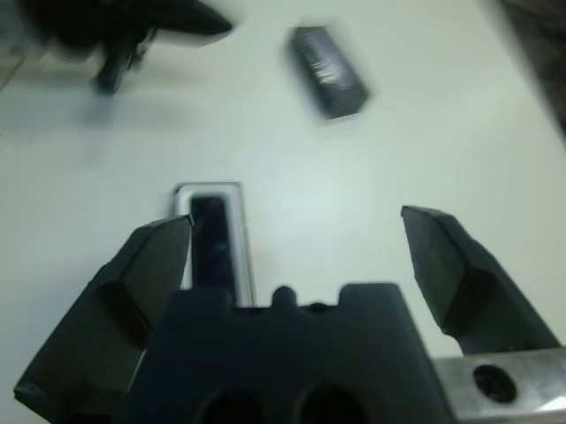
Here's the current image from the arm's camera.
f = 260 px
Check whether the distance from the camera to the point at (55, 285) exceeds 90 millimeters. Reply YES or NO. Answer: YES.
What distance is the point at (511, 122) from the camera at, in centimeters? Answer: 39.9 centimeters.
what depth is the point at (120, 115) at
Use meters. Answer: 0.231 meters.
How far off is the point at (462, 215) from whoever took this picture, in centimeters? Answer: 29.7 centimeters.
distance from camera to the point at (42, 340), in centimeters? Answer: 15.9 centimeters.
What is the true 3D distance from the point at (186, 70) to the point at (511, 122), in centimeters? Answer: 46.6 centimeters.
